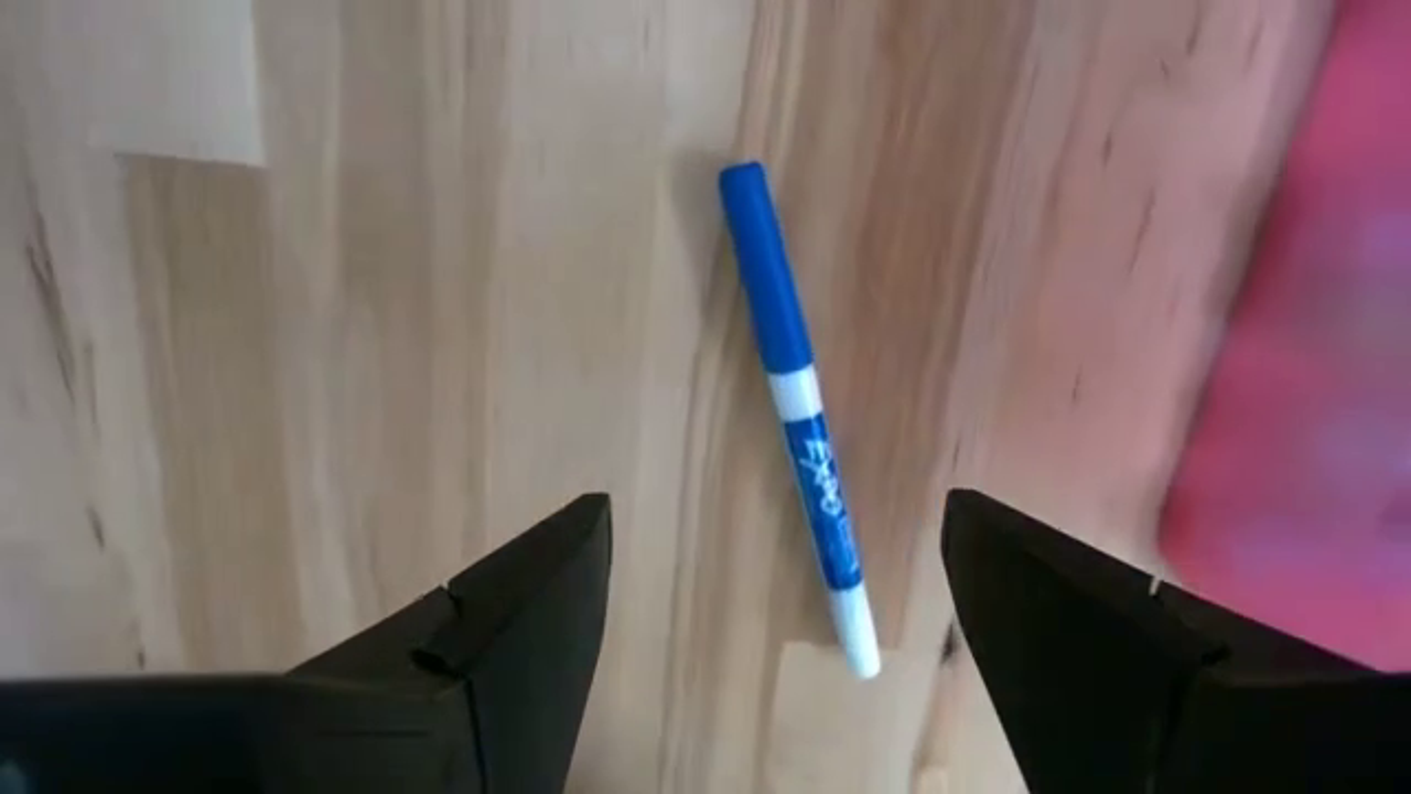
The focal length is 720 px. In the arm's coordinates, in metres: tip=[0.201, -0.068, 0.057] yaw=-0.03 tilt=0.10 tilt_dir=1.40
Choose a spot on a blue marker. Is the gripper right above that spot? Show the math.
Blue marker: at (796, 415)
Where the gripper would land: (757, 400)
Offset right in the picture ~ 0.008 m
Offset up in the picture ~ -0.002 m
Picture right, in the arm's axes = (cos(yaw), sin(yaw)) = (cos(-0.03), sin(-0.03)) = (1.000, -0.030)
Picture up, in the arm's axes = (-sin(yaw), cos(yaw)) = (0.030, 1.000)
Move = offset right * picture right + offset up * picture up = 0.008 * (1.000, -0.030) + (-0.002) * (0.030, 1.000) = (0.008, -0.002) m
Goal = tip + move = (0.201, -0.068) + (0.008, -0.002) = (0.209, -0.070) m
Distance to move = sqrt(0.008**2 + (-0.002)**2) = 0.008 m
Lined up (within 0.02 m)? 0.008 < 0.02, so yes
